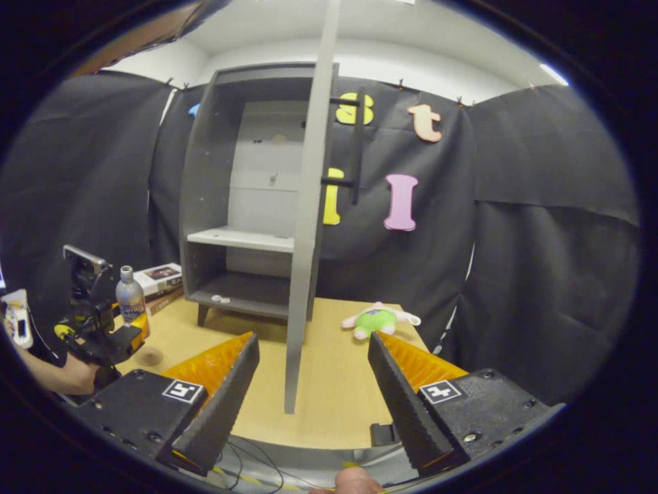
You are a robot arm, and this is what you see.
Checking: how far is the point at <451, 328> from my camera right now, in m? Around 0.990 metres
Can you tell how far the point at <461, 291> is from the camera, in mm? Around 962 millimetres
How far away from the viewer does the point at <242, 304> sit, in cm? Around 56.3 centimetres
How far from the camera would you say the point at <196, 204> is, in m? Around 0.512 metres
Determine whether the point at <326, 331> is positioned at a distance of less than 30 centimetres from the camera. Nope
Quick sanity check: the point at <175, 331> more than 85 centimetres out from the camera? Nope
